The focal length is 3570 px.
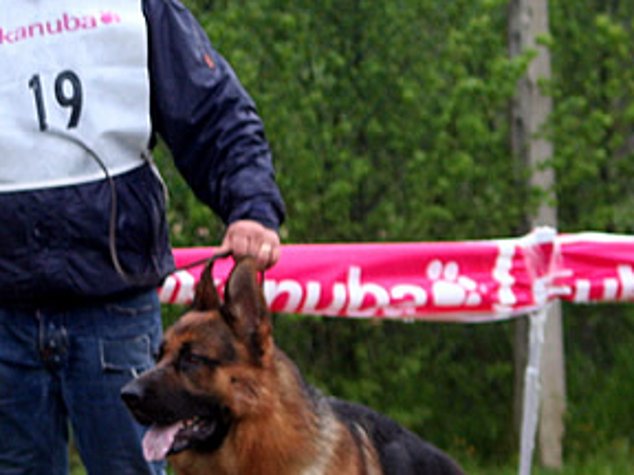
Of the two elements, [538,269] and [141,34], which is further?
[538,269]

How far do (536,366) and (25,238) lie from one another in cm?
381

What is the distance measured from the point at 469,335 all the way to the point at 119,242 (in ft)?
34.1

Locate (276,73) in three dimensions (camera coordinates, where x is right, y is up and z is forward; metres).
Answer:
(-0.21, 0.84, 18.42)

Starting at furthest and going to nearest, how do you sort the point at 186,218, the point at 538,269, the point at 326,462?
the point at 186,218
the point at 538,269
the point at 326,462

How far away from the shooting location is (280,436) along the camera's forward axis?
8628mm

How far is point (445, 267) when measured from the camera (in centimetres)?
1264

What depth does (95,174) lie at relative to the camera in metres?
8.98

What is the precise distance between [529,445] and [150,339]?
9.59 feet

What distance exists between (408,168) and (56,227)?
32.2ft

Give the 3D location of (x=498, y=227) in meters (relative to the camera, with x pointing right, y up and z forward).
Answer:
(0.95, 0.05, 18.78)

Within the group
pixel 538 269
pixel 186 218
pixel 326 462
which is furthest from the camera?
pixel 186 218

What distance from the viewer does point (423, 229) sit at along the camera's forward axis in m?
18.6

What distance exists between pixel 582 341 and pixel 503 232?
5.03ft

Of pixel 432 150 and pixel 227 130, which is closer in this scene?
pixel 227 130

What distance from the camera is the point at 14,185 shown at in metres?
8.94

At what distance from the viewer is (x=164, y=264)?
931cm

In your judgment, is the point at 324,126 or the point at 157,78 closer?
the point at 157,78

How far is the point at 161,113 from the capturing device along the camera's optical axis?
926 cm

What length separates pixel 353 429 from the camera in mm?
9214

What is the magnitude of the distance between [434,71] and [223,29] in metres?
1.38

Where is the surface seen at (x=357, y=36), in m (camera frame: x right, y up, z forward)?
(0.21, 1.05, 18.75)

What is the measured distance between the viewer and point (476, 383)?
63.5 feet
